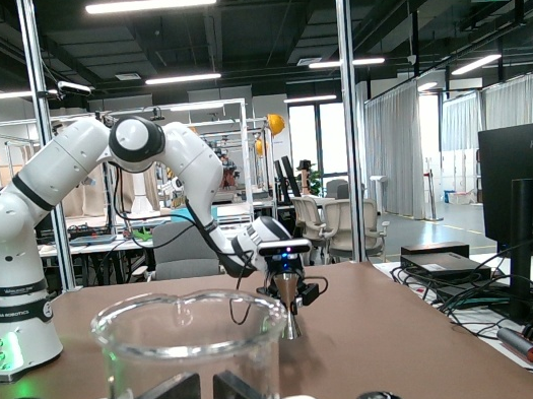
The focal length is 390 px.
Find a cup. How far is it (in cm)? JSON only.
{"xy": [191, 360], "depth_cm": 9.3}
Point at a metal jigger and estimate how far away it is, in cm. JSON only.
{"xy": [286, 282], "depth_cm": 82.6}
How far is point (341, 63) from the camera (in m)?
1.44
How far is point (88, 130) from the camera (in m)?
0.94
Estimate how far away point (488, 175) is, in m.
1.10
